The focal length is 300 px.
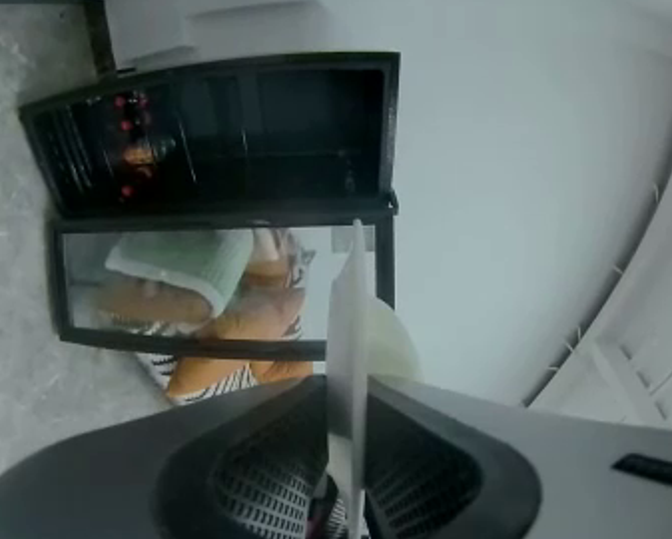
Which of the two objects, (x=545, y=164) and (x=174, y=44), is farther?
(x=545, y=164)

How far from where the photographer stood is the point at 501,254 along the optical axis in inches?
55.76

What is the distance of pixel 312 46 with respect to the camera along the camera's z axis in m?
0.802

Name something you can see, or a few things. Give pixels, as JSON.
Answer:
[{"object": "plate", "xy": [345, 340]}]

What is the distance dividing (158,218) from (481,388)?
8.913 ft

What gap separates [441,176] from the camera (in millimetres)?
1132

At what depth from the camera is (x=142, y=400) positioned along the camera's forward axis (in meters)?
1.101

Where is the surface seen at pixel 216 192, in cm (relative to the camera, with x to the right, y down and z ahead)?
(-32.1, -20.0, 75.1)

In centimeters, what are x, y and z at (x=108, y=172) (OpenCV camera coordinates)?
(-67.3, -26.6, 73.3)

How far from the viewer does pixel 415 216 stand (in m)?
1.258

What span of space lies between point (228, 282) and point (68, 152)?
0.617 metres

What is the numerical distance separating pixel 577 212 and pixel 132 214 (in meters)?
1.857

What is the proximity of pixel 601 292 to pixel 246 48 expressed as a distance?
251.7 cm

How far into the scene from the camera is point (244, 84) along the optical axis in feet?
2.519

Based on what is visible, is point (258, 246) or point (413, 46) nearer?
point (413, 46)

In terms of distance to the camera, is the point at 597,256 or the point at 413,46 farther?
the point at 597,256

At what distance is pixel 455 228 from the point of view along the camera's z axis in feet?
4.286

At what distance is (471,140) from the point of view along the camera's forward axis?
1031mm
